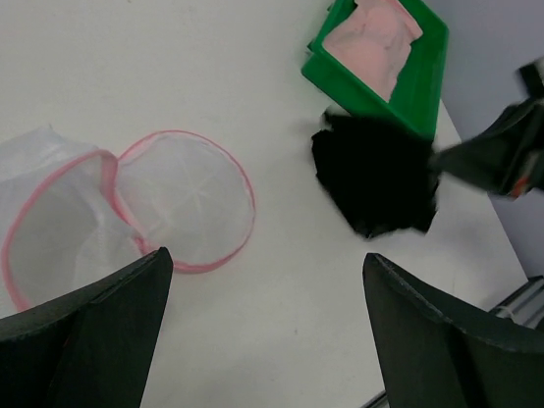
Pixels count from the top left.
depth at pixel (362, 349) (mm)	468
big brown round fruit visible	N
the bag at (52, 216) distance from viewpoint (mm)	299
sensor-to-pixel (439, 280) distance (mm)	589
